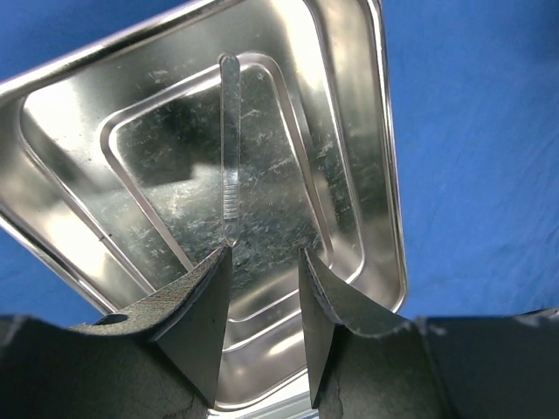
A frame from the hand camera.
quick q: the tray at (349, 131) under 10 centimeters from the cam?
No.
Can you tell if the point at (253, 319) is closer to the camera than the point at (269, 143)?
No.
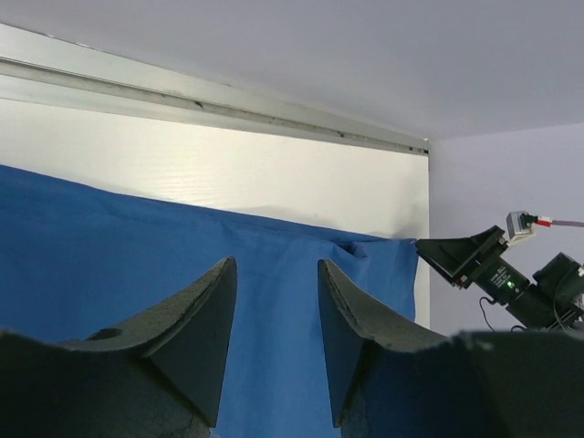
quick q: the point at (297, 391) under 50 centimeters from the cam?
Yes.
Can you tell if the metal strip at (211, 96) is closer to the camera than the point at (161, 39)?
No.
